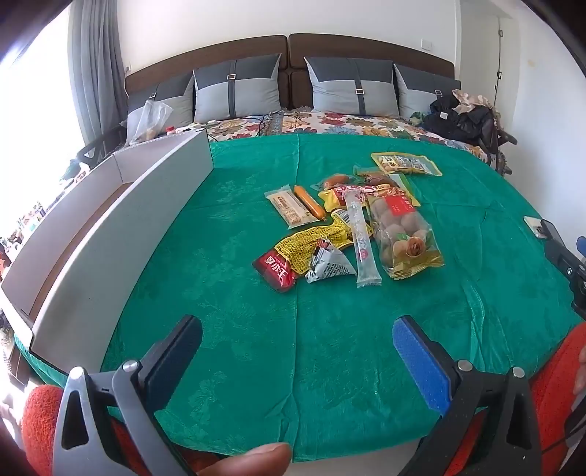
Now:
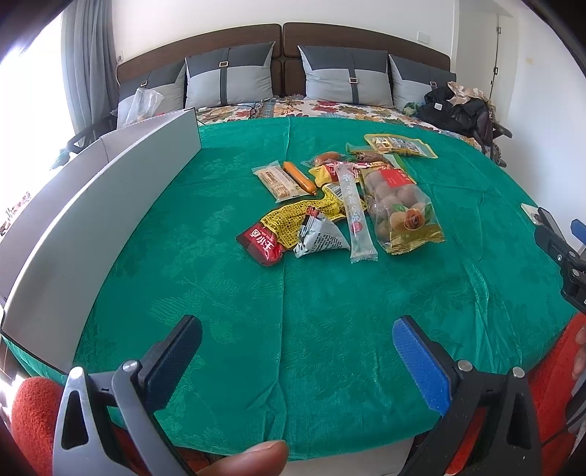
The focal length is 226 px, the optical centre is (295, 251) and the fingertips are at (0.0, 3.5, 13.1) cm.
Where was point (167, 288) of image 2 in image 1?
[189, 310]
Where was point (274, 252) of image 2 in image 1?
[288, 278]
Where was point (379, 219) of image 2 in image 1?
[384, 245]
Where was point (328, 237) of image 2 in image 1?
[336, 266]
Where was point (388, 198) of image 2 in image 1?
[392, 227]
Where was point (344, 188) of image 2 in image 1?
[352, 215]
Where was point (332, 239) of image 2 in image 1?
[340, 267]
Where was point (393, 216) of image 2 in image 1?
[396, 245]
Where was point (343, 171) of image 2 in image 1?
[351, 198]
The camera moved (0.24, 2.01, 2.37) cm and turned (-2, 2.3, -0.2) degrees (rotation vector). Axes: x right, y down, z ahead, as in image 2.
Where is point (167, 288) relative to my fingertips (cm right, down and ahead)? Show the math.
Same point in image 1: (189, 310)
Lens distortion: too large to triangulate
Depth ≈ 20.1 cm
Right of the camera ≈ -13.1 cm
Down from the camera ≈ 3.8 cm
Offset = (right, down, depth) − fingertips = (-13.1, 3.8, 20.1) − (0.0, 3.5, 13.1) = (-13.1, 0.3, 7.0) cm
Between the fingers? no
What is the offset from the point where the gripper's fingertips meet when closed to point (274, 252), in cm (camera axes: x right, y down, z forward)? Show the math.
Same point in image 1: (288, 278)
Lens distortion: small
Without the rotation = (288, 278) rotated by (2, -2.3, 0.2) degrees = (279, 270)
Shift in y = 270 − 252 = 18 px
Pixels from centre = 270 − 251 = 19 px
Depth = (focal length × move down − pixels from centre × move ahead) ÷ shift = (226 × 2.01 − 19 × 2.37) ÷ 18 = (454.26 − 45.03) ÷ 18 = 409.23 ÷ 18 = 22.7 cm
Right of the camera = (x − centre x) × depth ÷ focal length = (274 − 295) × 22.7 ÷ 226 = -2.1 cm
Down from the camera = (y − centre y) × depth ÷ focal length = (252 − 251) × 22.7 ÷ 226 = 0.1 cm
Offset = (right, down, depth) − fingertips = (-2.1, 0.1, 22.7) − (0.0, 3.5, 13.1) = (-2.1, -3.4, 9.6) cm
Between the fingers? no
